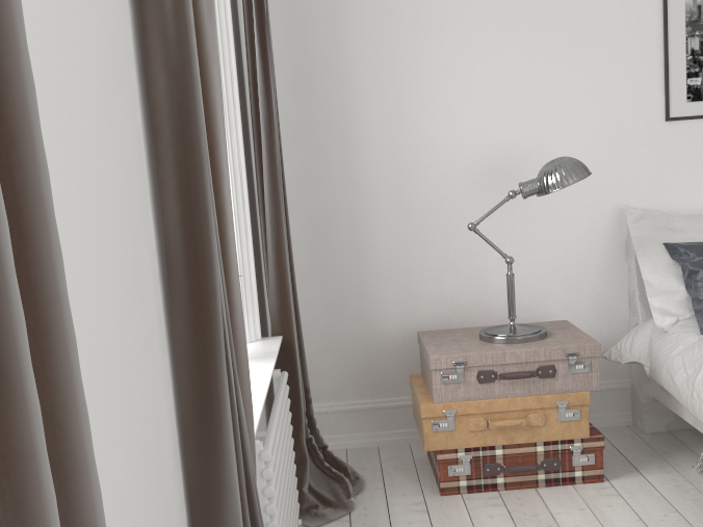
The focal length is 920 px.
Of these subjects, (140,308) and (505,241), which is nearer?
(140,308)

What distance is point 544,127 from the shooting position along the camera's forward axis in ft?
13.3

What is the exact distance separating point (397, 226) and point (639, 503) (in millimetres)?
1557

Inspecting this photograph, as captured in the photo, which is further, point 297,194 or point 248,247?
point 297,194

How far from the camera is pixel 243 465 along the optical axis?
192 cm

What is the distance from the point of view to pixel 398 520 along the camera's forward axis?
10.8 ft

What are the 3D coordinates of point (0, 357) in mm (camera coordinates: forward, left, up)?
(422, 160, -43)

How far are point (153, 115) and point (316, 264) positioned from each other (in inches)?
99.2

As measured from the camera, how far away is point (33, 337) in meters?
0.48

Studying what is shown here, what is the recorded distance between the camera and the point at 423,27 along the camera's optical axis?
400cm

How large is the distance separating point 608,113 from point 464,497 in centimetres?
180

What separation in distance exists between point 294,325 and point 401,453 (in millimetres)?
967

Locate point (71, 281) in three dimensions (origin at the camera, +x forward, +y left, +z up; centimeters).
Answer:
(110, 33, -2)

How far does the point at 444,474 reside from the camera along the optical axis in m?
3.49

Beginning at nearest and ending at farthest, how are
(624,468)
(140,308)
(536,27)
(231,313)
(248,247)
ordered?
(140,308) < (231,313) < (248,247) < (624,468) < (536,27)

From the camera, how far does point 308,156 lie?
13.3ft

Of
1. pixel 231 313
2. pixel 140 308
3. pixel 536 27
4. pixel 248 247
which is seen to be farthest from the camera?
pixel 536 27

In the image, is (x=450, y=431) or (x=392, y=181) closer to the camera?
(x=450, y=431)

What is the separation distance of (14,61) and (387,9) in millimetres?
3664

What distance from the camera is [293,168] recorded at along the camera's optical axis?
405 centimetres

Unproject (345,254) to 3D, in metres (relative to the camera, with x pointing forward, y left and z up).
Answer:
(4.10, 0.02, 0.04)

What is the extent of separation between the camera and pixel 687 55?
159 inches

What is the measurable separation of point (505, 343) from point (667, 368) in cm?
61
